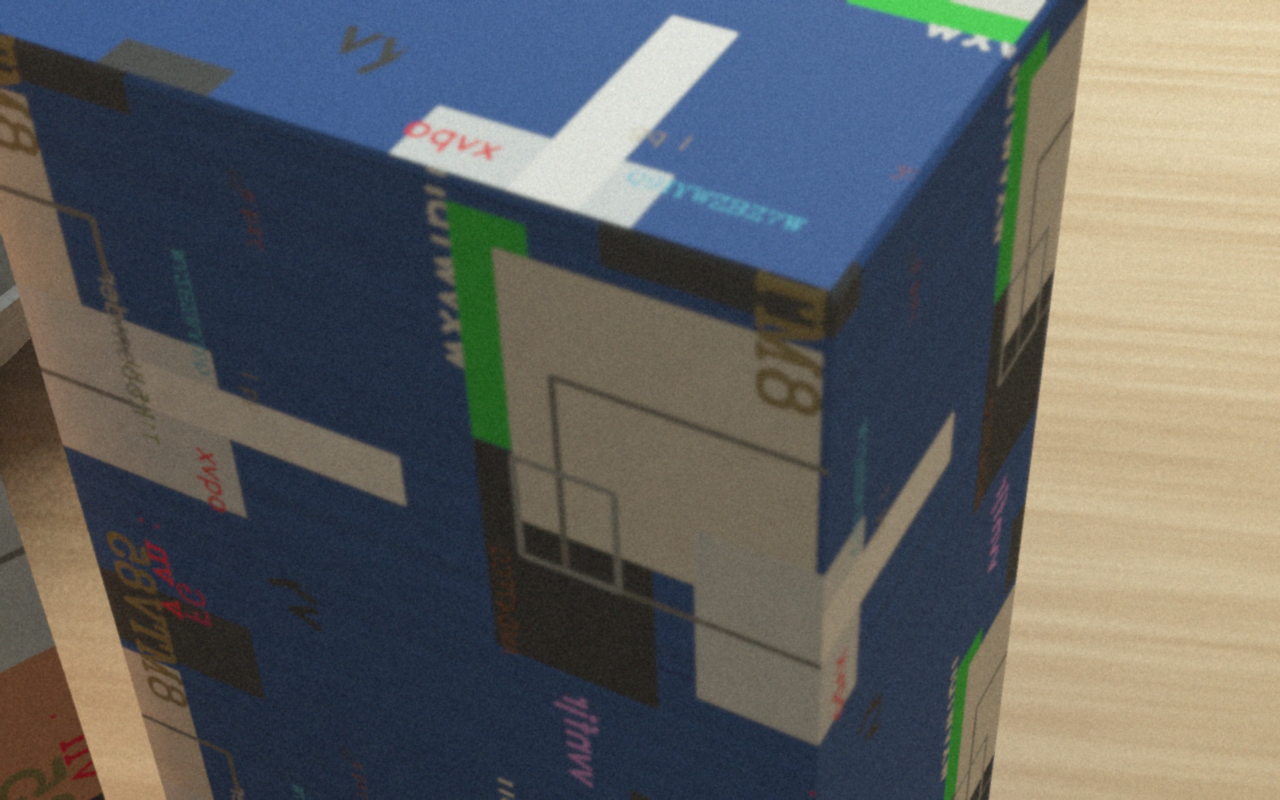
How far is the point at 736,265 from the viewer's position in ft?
0.633

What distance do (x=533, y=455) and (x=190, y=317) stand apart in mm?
44

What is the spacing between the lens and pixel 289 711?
0.283 metres

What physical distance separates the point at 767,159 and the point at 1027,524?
0.200 meters

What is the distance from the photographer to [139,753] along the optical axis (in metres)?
0.357

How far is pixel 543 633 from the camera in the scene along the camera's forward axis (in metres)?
0.243

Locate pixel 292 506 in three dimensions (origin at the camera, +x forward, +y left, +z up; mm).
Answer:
(252, 41, -12)

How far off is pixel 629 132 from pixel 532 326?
0.021 m

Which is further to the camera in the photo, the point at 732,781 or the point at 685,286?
the point at 732,781

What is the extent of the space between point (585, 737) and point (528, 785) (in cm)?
1.7

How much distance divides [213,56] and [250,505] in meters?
0.060

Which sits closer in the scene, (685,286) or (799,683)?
(685,286)

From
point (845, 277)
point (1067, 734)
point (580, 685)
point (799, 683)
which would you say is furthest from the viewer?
point (1067, 734)

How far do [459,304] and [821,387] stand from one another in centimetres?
4.0

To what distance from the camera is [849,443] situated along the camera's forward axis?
20.6cm

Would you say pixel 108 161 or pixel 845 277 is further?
pixel 108 161

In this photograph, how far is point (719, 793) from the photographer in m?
0.245

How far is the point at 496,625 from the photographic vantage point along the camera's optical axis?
0.247 metres

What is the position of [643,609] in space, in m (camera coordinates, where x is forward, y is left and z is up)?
(0.231, 0.000, -0.022)

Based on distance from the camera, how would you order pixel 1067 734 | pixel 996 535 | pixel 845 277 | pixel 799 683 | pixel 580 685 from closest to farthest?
pixel 845 277 < pixel 799 683 < pixel 580 685 < pixel 996 535 < pixel 1067 734

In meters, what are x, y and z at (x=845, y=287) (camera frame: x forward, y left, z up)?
(0.191, -0.018, 0.010)

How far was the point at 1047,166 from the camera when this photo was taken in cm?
24.2

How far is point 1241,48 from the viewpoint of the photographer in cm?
50.2
